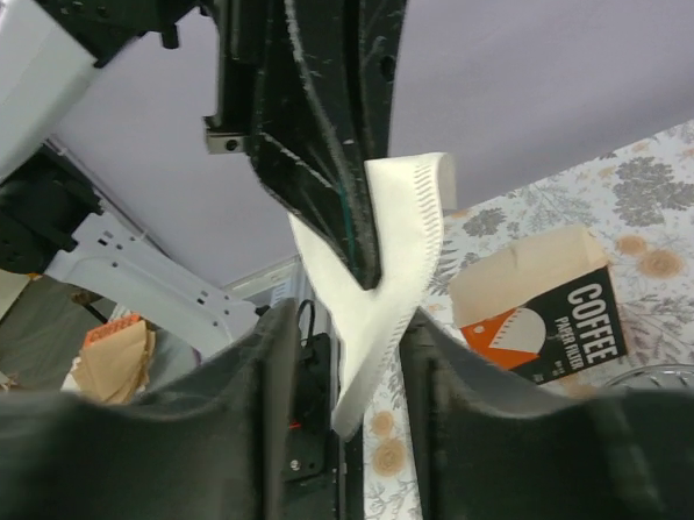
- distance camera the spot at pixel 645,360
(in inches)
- 16.6 inches.
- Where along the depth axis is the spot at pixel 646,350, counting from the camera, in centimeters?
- 42.7 centimeters.
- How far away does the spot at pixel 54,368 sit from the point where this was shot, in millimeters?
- 2660 millimeters.
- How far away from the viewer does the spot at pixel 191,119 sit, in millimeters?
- 665 millimeters.
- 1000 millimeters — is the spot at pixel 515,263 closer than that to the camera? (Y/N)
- Y.
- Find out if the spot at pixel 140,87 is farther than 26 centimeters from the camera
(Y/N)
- Y.
